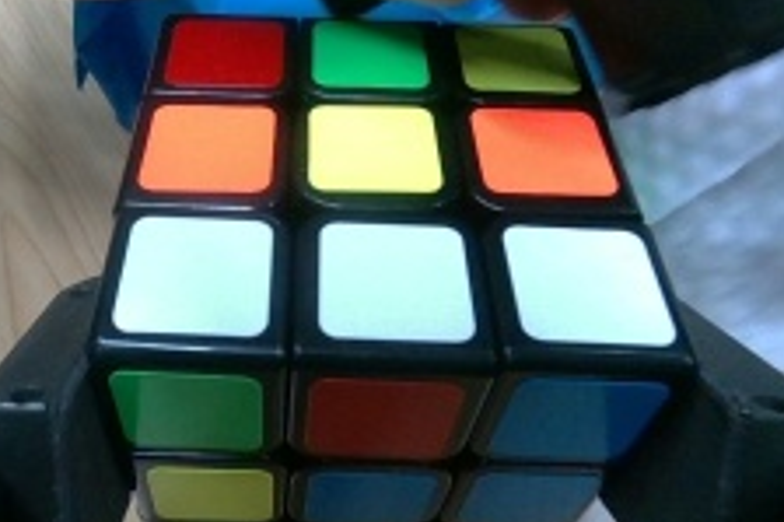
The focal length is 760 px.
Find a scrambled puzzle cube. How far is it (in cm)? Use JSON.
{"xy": [390, 338], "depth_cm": 7.0}
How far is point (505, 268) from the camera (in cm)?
7.4
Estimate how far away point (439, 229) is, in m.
0.077
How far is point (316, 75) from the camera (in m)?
0.088
